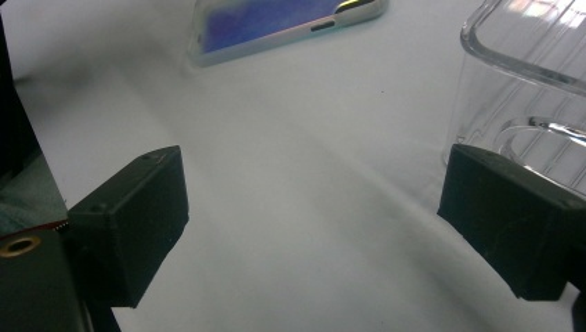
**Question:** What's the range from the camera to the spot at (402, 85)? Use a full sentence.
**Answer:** In this image, the depth of the spot at (402, 85) is roughly 16.3 cm.

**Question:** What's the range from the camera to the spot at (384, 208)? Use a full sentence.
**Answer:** In this image, the depth of the spot at (384, 208) is roughly 13.8 cm.

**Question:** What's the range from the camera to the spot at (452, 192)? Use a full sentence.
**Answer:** In this image, the depth of the spot at (452, 192) is roughly 8.5 cm.

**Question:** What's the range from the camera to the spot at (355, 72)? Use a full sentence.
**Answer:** In this image, the depth of the spot at (355, 72) is roughly 17.7 cm.

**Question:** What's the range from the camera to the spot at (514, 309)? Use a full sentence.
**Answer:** In this image, the depth of the spot at (514, 309) is roughly 10.8 cm.

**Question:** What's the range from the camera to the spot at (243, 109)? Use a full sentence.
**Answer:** In this image, the depth of the spot at (243, 109) is roughly 19.3 cm.

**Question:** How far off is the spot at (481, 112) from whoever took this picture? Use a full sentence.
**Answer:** The spot at (481, 112) appears at a camera distance of 14.2 cm.

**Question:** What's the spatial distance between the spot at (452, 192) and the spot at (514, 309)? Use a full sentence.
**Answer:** The vector from the spot at (452, 192) to the spot at (514, 309) has a length of 6.1 cm.

